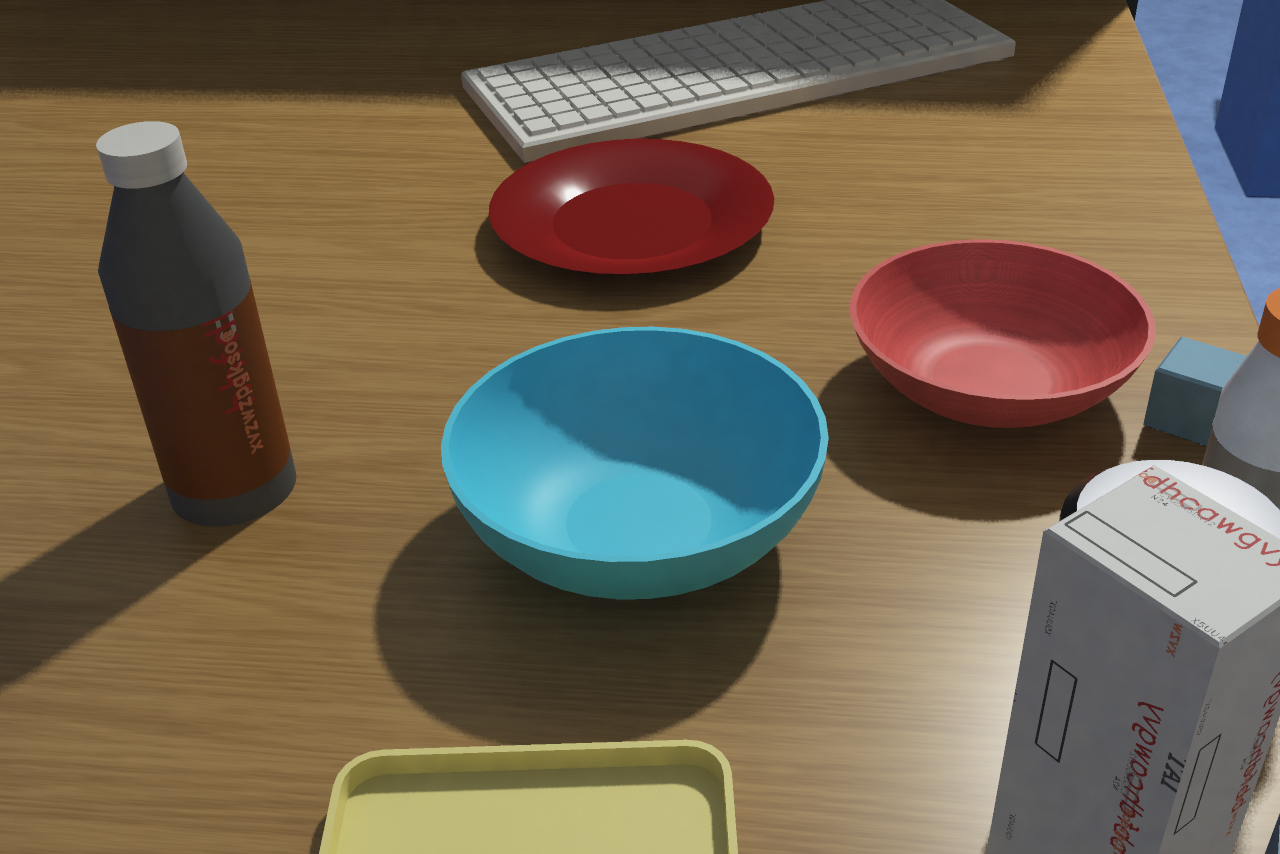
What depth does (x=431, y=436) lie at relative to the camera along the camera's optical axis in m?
0.65

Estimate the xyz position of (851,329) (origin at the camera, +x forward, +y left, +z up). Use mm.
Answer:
(703, -106, 49)

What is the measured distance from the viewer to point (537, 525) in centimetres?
58.3

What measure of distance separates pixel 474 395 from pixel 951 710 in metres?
0.23

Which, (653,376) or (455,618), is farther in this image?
(653,376)

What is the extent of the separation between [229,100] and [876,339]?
1.740 feet

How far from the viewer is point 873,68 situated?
3.046 feet

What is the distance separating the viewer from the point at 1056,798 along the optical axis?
0.33 metres

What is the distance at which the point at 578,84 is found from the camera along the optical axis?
3.014ft

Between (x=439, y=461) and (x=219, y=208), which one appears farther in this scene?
(x=219, y=208)

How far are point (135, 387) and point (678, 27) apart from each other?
0.59 m

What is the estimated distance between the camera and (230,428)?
573 mm

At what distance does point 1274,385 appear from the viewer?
0.47 meters

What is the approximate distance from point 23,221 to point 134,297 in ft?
1.16

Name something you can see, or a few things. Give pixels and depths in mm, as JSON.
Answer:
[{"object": "bowl", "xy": [635, 459], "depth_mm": 617}, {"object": "plate", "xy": [631, 206], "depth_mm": 808}]

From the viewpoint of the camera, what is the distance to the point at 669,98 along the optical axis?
895 millimetres

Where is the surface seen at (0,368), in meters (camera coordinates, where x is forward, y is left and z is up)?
(0.704, 0.322, 0.029)

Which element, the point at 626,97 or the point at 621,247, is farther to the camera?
the point at 626,97
